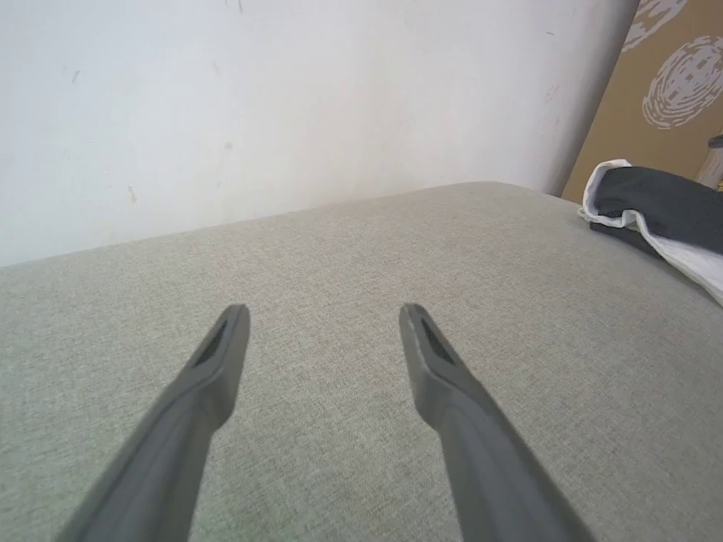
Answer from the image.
Point (33,175) sits deeper in the scene than point (17,373), by 18.3 centimeters.
The z-distance from the camera to the white wall near (236,98) is 44.1 centimeters.
The 3D distance between the white wall near (236,98) and point (378,43) comes to 22.5 centimeters.
The camera is separated from point (340,239) by 33.1 centimeters.
Of point (378,43) and point (318,315), the shallower in depth is point (318,315).
The distance from the camera to point (684,469) is 17.7 centimeters.
Point (598,464) sits 17.1 centimeters from the camera.
